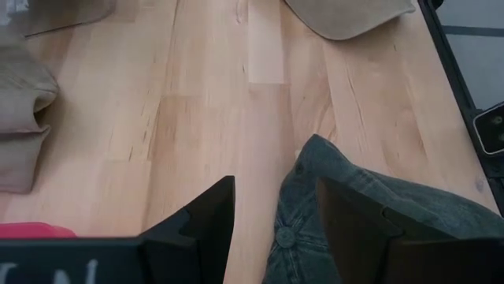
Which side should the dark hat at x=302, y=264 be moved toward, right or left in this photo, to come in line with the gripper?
left

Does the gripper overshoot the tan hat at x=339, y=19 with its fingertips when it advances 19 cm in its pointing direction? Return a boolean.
false

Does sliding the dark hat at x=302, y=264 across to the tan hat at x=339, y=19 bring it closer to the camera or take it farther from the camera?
farther

